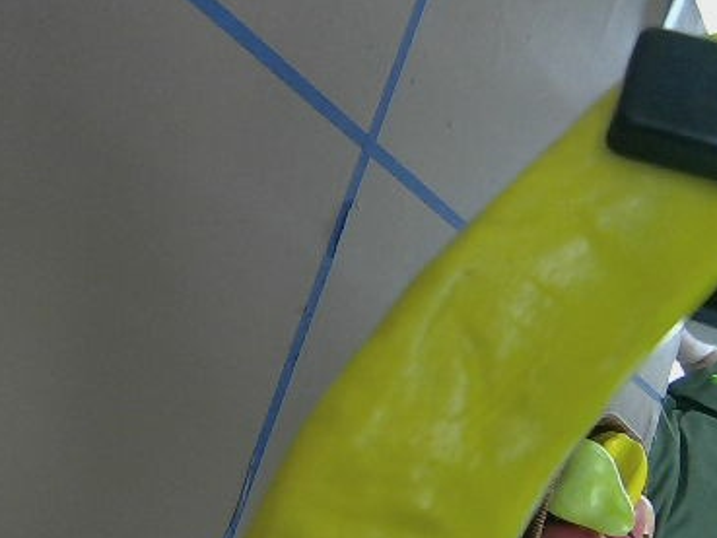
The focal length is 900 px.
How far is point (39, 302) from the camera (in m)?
0.399
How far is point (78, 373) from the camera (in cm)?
42.2
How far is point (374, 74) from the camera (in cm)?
56.0
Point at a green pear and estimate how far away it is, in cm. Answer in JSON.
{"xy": [593, 500], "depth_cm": 79.8}
